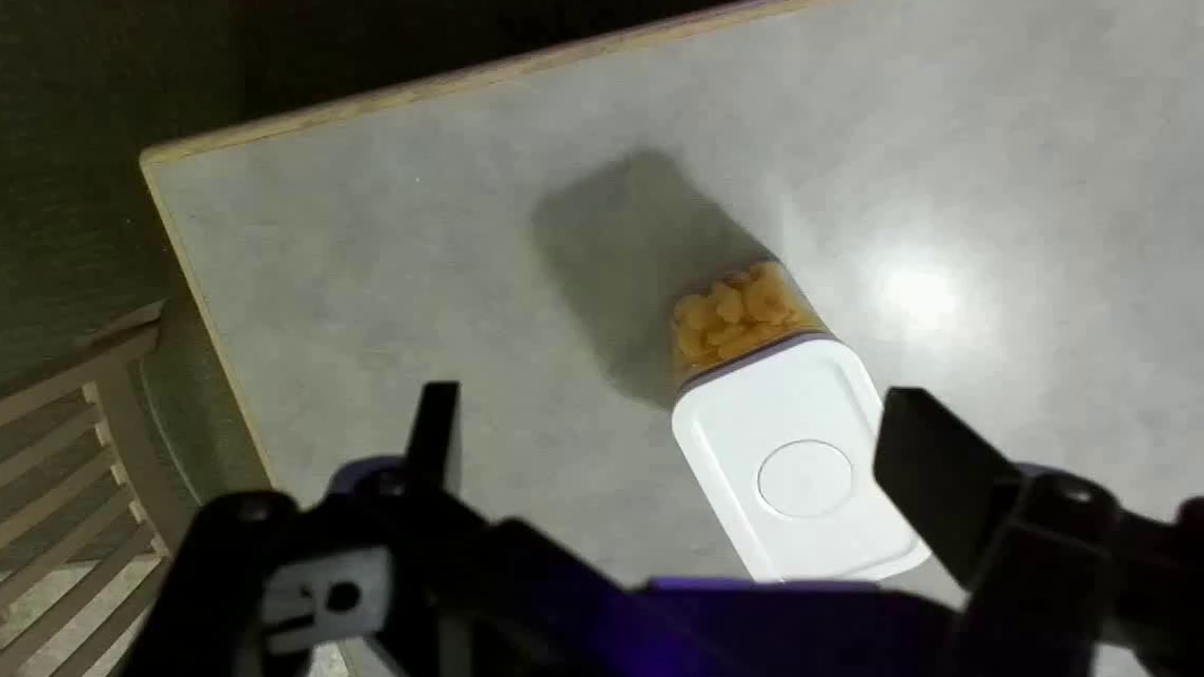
the round button width: 5.2 cm
distance camera to the round button: 43.1 cm
